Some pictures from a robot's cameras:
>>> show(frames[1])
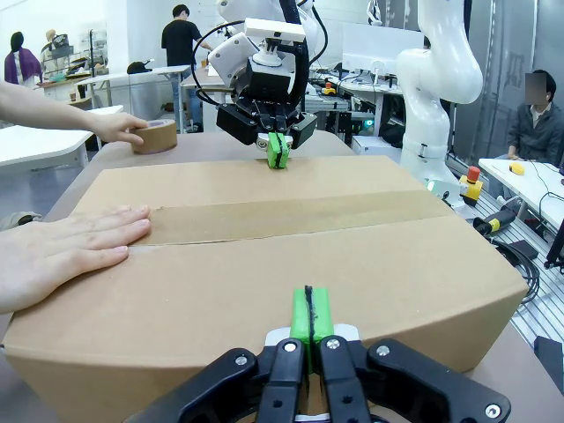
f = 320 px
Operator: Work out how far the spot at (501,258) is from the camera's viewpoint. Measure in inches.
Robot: 8.2 in.
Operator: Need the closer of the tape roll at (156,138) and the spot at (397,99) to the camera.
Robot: The tape roll at (156,138).
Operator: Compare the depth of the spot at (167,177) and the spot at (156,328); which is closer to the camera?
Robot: The spot at (156,328).
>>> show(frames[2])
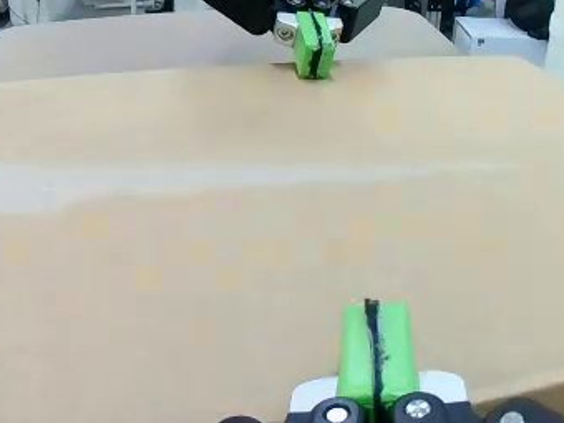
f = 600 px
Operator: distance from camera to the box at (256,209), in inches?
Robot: 8.9 in.
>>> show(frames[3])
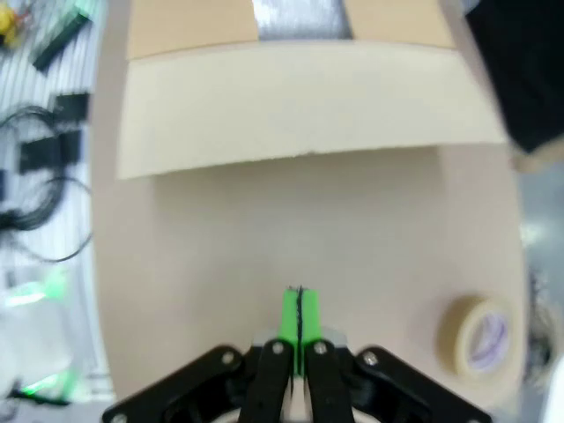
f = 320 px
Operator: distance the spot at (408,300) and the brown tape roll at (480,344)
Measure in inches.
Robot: 6.0 in.
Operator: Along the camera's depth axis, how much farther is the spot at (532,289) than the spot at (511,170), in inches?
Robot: 41.1 in.
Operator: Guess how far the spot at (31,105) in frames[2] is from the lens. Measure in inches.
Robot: 12.1 in.
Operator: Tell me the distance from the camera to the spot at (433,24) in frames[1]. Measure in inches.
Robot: 21.3 in.
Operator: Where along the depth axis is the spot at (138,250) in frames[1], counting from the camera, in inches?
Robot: 8.3 in.
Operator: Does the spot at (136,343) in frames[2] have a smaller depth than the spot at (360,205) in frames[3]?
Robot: Yes.
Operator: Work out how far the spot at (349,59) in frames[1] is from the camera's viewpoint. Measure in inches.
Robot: 84.3 in.
